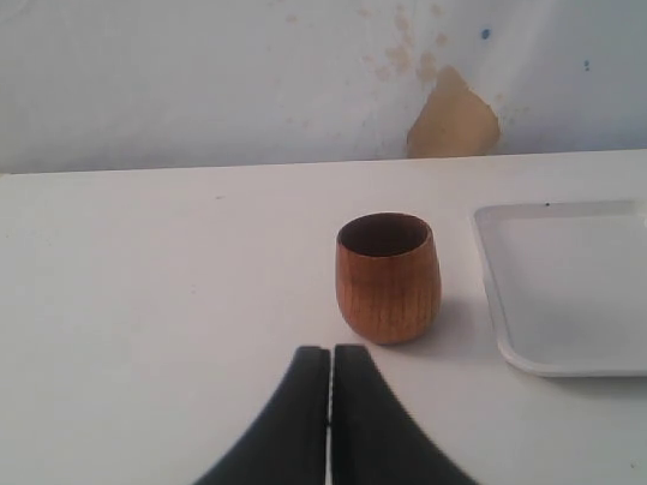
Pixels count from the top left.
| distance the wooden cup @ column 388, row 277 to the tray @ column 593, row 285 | 7 inches |
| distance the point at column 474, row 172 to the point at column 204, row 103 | 14 inches |
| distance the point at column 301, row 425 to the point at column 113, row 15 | 30 inches |
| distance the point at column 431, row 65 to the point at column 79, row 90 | 18 inches |
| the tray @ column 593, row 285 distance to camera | 18 inches |
